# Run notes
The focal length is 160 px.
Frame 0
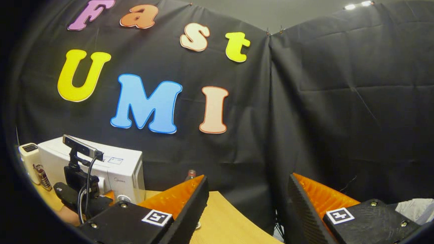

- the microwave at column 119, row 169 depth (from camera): 42.3 centimetres
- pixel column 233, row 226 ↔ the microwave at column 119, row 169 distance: 45.8 centimetres
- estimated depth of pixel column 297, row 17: 137.7 centimetres
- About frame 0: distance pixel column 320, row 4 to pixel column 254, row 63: 141.1 centimetres
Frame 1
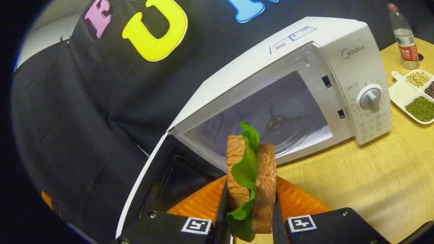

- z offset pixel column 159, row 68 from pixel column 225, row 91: 35.7 centimetres
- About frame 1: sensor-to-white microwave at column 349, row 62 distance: 12.7 centimetres
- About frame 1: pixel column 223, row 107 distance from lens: 26.0 centimetres
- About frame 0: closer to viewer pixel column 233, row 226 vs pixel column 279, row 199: Pixel column 233, row 226
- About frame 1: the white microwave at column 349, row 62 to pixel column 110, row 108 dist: 105.1 centimetres
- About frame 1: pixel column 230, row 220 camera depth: 9.2 centimetres
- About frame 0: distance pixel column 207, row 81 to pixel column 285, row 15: 147.1 centimetres
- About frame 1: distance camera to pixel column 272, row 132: 35.4 centimetres
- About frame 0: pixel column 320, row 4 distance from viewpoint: 106.7 centimetres
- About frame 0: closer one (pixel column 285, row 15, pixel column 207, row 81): Pixel column 207, row 81
